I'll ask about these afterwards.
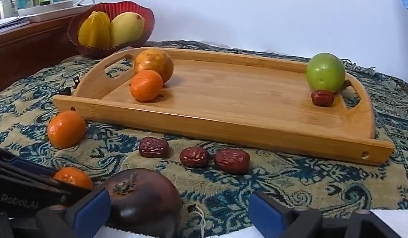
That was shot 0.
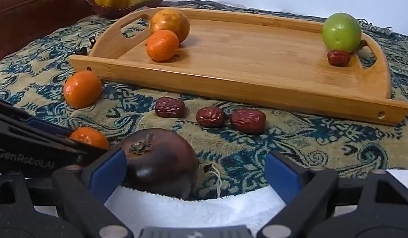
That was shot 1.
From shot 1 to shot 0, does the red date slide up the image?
No.

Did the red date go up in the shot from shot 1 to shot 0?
No.

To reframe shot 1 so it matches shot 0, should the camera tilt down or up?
Up.

